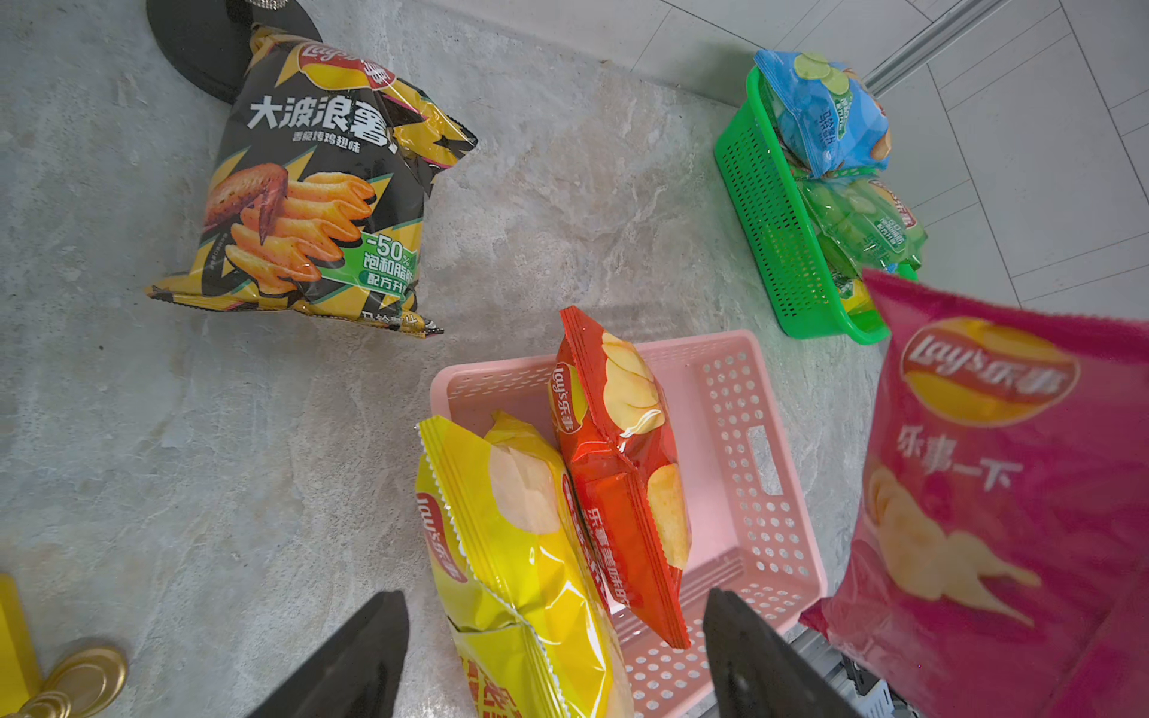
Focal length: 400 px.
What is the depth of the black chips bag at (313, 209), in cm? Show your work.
Real size ≈ 16.2 cm
Opposite edges: (295, 309), (342, 51)
Apparent size = √((342 - 295)² + (309 - 51)²) = 262 px
Distance = focal length × real size / apparent size = 400 × 16.2 / 262 = 24.7 cm
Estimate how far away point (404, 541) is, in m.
0.298
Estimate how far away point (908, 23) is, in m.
0.614
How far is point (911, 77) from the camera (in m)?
0.676
